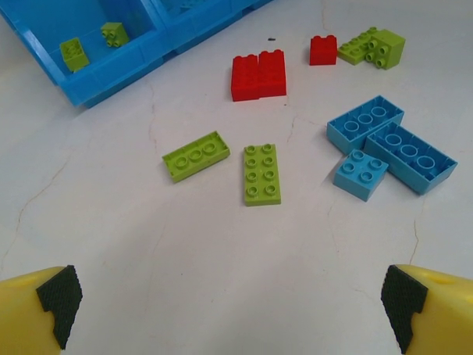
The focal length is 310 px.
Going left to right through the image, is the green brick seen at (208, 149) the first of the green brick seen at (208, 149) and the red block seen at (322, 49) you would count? yes
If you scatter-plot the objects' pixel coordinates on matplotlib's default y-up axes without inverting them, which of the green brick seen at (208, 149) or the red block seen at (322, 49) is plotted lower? the red block
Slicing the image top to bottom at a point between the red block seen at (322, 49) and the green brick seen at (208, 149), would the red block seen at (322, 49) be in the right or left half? right
